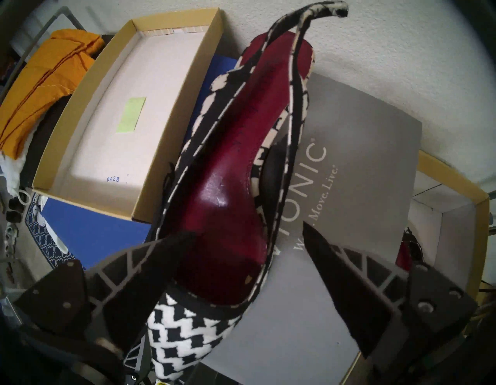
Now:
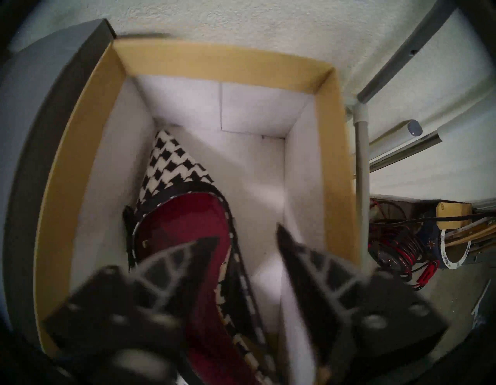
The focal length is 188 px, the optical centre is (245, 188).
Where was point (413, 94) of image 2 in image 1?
out of view
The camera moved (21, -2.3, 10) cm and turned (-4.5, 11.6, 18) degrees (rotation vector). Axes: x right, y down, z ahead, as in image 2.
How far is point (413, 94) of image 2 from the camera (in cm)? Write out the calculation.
Same point in image 1: out of view, so can't triangulate
Depth ≈ 20.2 cm
